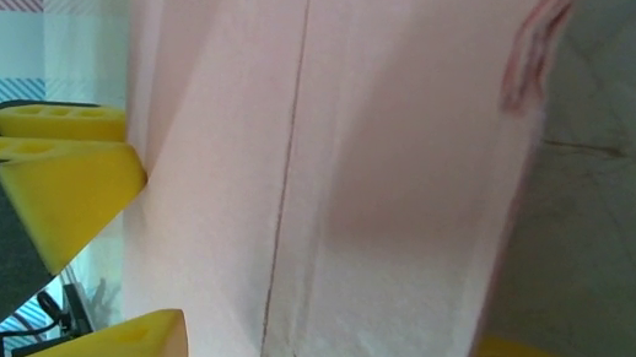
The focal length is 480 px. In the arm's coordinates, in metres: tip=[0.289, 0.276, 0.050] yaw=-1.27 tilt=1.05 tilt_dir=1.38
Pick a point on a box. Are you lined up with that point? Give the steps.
Box: pixel (371, 102)
Going straight down, the gripper lands at: (274, 334)
Gap right in the image ≈ 0.027 m
Gap up in the image ≈ 0.043 m
Image right, in the arm's axes = (cos(yaw), sin(yaw)) = (cos(-1.27), sin(-1.27)) = (0.296, -0.955)
Image up, in the arm's axes = (-sin(yaw), cos(yaw)) = (0.955, 0.296)
Move = gap right · image right + gap up · image up = 0.027 · (0.296, -0.955) + 0.043 · (0.955, 0.296) = (0.049, -0.013) m
New position = tip + move = (0.289, 0.276) + (0.049, -0.013) = (0.338, 0.263) m
Length of the move = √(0.049² + (-0.013)²) = 0.051 m
Lined up (within 0.02 m)? 0.051 ≥ 0.02, so no
